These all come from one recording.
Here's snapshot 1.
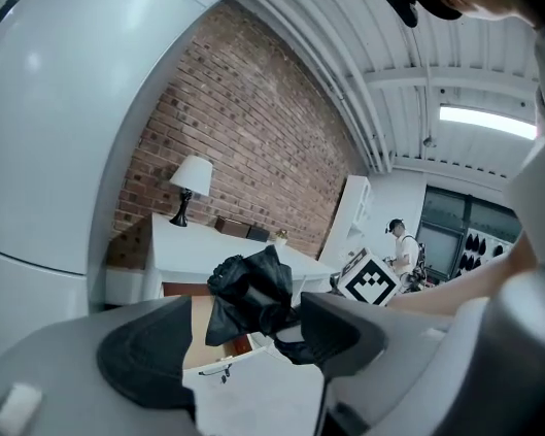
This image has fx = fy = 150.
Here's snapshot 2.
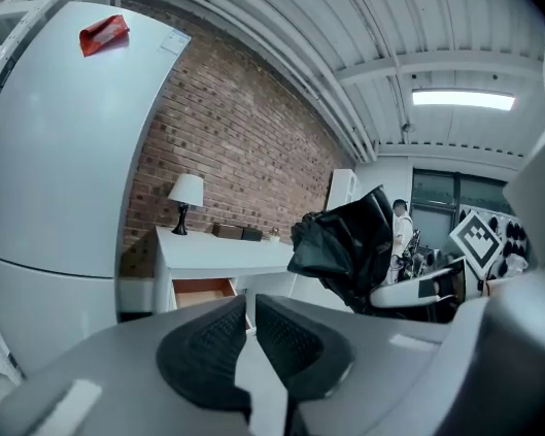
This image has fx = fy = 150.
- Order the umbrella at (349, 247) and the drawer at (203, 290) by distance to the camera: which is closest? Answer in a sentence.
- The umbrella is nearer the lens.
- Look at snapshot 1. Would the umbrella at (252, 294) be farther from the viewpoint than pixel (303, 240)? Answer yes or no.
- No.
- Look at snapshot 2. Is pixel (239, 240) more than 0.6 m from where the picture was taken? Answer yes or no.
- Yes.
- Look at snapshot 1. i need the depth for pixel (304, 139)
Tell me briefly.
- About 1.44 m from the camera.
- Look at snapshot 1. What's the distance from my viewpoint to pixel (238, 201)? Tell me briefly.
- Looks like 1.12 m.
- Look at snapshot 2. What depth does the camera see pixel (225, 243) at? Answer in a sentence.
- It's about 0.98 m away.
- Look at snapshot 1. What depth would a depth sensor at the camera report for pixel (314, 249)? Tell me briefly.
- 2.14 m or so.
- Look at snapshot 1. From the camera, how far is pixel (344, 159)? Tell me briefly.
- 2.13 m from the camera.
